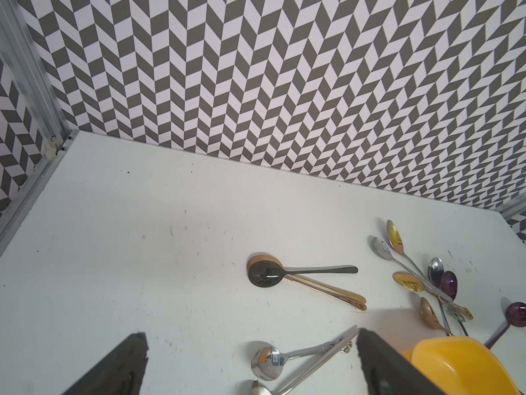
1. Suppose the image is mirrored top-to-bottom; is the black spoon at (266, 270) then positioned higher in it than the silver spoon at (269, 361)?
No
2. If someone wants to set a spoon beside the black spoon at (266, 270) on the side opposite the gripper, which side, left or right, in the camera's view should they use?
Right
